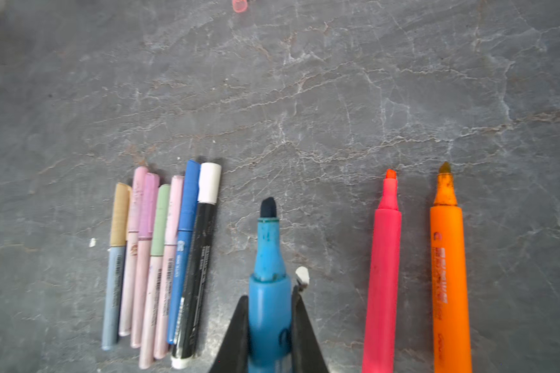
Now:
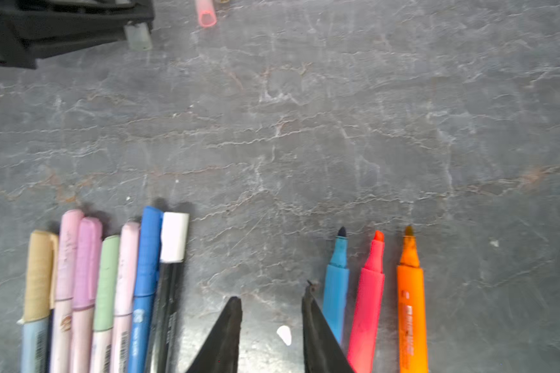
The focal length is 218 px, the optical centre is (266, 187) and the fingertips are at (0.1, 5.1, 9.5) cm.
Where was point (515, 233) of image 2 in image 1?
out of view
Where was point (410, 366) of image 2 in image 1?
[444, 316]
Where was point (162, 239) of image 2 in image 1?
[199, 185]
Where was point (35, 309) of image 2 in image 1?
[116, 238]
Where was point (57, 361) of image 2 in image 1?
[127, 276]
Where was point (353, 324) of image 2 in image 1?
[370, 266]
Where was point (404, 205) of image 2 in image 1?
[441, 144]
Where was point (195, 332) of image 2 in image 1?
[224, 266]
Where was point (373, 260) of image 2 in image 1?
[386, 197]
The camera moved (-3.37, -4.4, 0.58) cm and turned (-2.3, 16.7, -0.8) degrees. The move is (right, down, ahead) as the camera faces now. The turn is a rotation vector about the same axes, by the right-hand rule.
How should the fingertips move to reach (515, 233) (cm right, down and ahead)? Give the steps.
Match in image 1: out of view, so can't triangulate
Depth by eye ≈ 15.7 cm
Right of the camera ≈ 18.0 cm
Down from the camera ≈ 3.1 cm
From the fingertips = (right, down, depth) - fingertips = (18.0, 3.1, 15.7) - (0.1, 5.1, 9.5) = (17.9, -2.0, 6.2) cm
Would the fingertips close on that exact spot? no
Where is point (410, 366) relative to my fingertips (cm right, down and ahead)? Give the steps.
Match in image 1: (444, 316)
Lens distortion: small
Corrected for the turn = (444, 316) rotated by (2.3, -16.7, 0.8) degrees = (353, 287)
Disparity in y = 287 - 366 = -79 px
Pixels from centre = 287 - 187 = 100 px
Depth = (focal length * move down - pixels from centre * move ahead) / disparity = (218 * (-4.4) - 100 * 0.58) / (-79) = (-959.2 - 58) / (-79) = -1017.2 / (-79) = 12.9 cm
Right of the camera ≈ 8.5 cm
Down from the camera ≈ 9.9 cm
From the fingertips = (right, down, depth) - fingertips = (8.5, 9.9, 12.9) - (0.1, 5.1, 9.5) = (8.4, 4.8, 3.4) cm
Would the fingertips close on that exact spot? no
